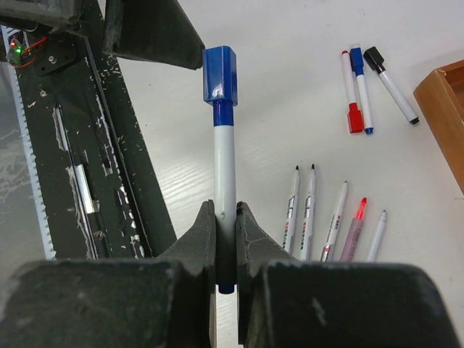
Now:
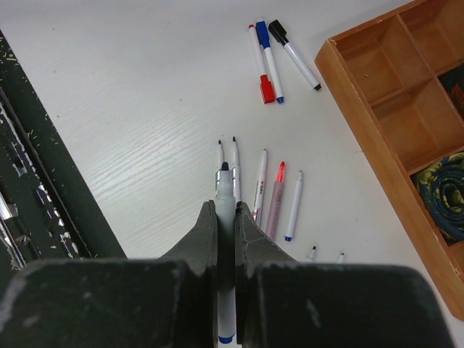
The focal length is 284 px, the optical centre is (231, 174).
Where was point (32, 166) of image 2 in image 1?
[117, 168]
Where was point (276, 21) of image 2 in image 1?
[373, 48]
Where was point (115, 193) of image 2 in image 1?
[186, 205]
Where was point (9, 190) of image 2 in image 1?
[95, 187]
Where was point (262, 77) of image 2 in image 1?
[351, 105]
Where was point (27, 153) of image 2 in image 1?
[115, 155]
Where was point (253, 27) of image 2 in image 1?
[347, 53]
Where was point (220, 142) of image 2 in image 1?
[297, 168]
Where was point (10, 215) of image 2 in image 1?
[92, 210]
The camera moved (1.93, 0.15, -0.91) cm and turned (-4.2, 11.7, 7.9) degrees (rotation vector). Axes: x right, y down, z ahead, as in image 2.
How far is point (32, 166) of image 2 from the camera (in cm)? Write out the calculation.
Match in image 1: (117, 168)
Lens distortion: small
Corrected for the turn = (117, 168) rotated by (4.2, -11.7, -7.9) degrees = (41, 167)
Disparity in x = 41 - 32 = 9 px, too small to triangulate
Depth ~ 33.8 cm
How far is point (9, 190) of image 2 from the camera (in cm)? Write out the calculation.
Match in image 1: (95, 187)
Lens distortion: small
Corrected for the turn = (95, 187) rotated by (4.2, -11.7, -7.9) degrees = (18, 192)
Disparity in x = 18 - 9 = 9 px, too small to triangulate
Depth ~ 33.4 cm
